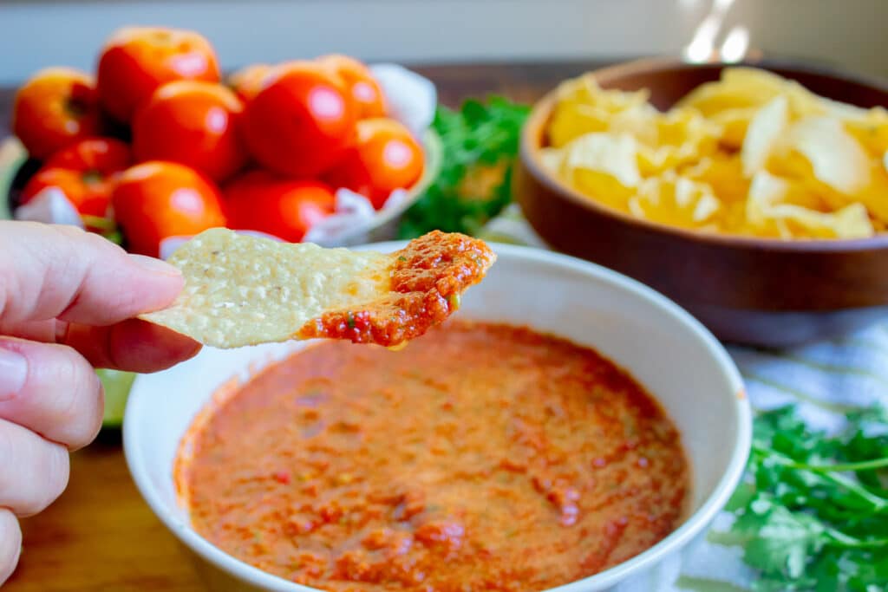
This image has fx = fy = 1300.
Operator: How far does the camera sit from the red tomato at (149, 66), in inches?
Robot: 23.5 inches
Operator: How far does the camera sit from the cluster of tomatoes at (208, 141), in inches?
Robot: 22.7 inches
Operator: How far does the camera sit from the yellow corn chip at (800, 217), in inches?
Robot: 19.9 inches
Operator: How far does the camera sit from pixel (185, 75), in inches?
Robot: 23.9 inches
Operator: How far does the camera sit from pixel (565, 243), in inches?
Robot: 20.7 inches
